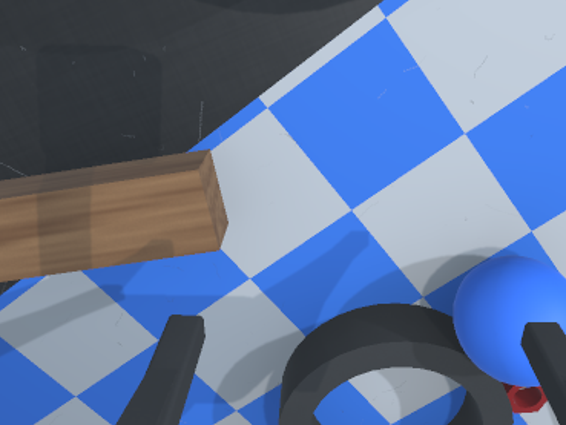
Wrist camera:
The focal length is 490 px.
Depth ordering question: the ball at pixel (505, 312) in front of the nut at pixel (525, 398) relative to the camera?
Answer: Yes.
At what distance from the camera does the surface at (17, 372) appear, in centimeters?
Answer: 24.5 centimeters.
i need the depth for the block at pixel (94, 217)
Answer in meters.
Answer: 0.180 meters.
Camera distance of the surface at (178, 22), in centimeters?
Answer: 16.8 centimeters.
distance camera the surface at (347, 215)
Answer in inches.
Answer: 7.8 inches.
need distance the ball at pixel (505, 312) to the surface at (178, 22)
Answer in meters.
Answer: 0.153 meters.
